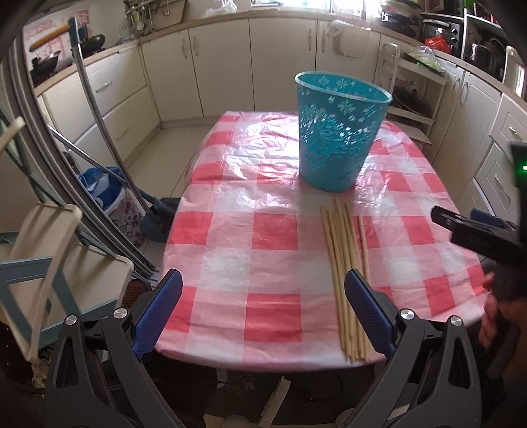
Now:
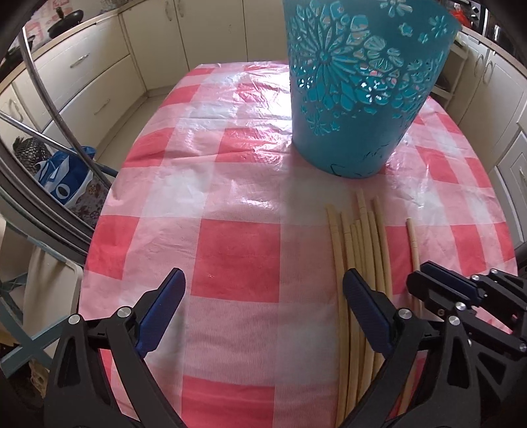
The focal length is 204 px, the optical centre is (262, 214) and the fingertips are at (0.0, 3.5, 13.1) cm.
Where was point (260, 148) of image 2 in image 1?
[281, 177]
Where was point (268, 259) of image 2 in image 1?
[291, 231]
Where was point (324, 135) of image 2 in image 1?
[316, 169]
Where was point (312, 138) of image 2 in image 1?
[310, 171]
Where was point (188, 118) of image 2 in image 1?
[233, 156]
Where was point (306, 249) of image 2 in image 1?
[310, 226]
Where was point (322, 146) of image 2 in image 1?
[316, 175]
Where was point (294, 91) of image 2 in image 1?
[301, 146]
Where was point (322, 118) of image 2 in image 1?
[315, 161]
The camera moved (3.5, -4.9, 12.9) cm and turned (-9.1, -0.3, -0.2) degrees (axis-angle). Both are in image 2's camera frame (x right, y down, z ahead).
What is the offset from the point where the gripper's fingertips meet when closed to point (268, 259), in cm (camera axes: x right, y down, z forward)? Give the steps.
In image 1: (291, 231)
Lens distortion: small
Without the rotation = (291, 231) rotated by (9.1, 0.3, 0.2) degrees = (292, 199)
Shift in y = 199 − 259 = -60 px
Pixels from centre = 199 − 214 = -15 px
Depth = (focal length × move down − pixels from centre × move ahead) ÷ shift = (204 × (-4.9) − (-15) × 12.9) ÷ (-60) = (-999.6 − (-193.5)) ÷ (-60) = -806.1 ÷ (-60) = 13.4 cm
Right of the camera ≈ 0.5 cm
Down from the camera ≈ 3.1 cm
Offset = (right, down, depth) − fingertips = (0.5, 3.1, 13.4) − (0.0, 3.5, 13.1) = (0.5, -0.4, 0.3) cm
Between the fingers? yes
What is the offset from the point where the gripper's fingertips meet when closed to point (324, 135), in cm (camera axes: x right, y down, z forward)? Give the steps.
In image 1: (316, 169)
Lens distortion: small
Without the rotation = (316, 169) rotated by (9.1, 0.3, 0.2) degrees = (320, 134)
Shift in x = 320 − 324 = -4 px, too small to triangulate
Estimated depth ≈ 13.7 cm
Right of the camera ≈ 4.6 cm
Down from the camera ≈ -5.8 cm
Offset = (right, down, depth) − fingertips = (4.6, -5.8, 13.7) − (0.0, 3.5, 13.1) = (4.6, -9.3, 0.6) cm
Between the fingers? no
